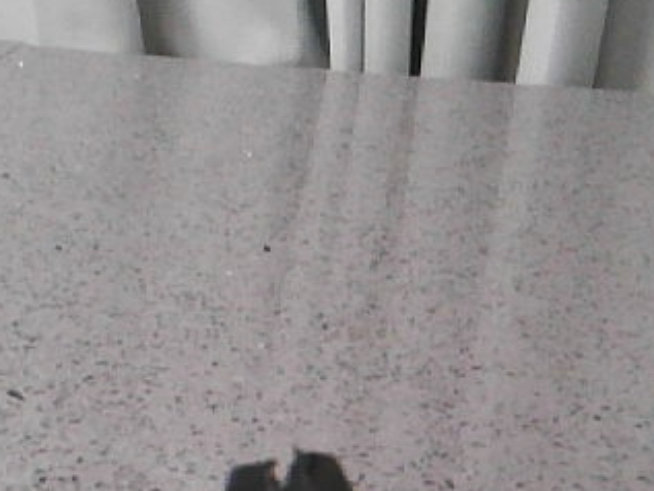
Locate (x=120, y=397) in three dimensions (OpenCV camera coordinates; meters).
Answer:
(-0.058, 0.042, 0.280)

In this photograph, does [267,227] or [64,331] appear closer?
[64,331]

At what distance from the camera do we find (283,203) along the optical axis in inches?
16.41

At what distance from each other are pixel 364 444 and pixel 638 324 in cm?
12.3

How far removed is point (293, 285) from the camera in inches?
13.77

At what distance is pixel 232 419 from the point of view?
27.5 cm

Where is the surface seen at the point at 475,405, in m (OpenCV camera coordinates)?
(0.043, 0.046, 0.290)

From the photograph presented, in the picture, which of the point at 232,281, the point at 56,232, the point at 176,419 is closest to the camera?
the point at 176,419

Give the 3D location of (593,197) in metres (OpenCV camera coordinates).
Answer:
(0.117, -0.021, 0.450)

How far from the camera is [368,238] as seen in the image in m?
0.39

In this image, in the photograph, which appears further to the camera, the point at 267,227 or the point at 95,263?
the point at 267,227

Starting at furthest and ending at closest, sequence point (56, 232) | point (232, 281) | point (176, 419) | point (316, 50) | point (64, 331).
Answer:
point (316, 50), point (56, 232), point (232, 281), point (64, 331), point (176, 419)

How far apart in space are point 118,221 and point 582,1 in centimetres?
34.9

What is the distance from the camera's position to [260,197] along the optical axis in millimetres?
422

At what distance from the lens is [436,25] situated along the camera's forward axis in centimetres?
62.8

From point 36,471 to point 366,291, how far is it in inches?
5.44

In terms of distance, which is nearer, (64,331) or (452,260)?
(64,331)

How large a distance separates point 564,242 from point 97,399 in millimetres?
203

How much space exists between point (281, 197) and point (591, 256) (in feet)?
0.42

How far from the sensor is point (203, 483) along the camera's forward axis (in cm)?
24.9

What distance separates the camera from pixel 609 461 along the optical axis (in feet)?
0.89

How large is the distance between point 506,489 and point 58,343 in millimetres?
139

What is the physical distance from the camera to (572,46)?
24.49 inches
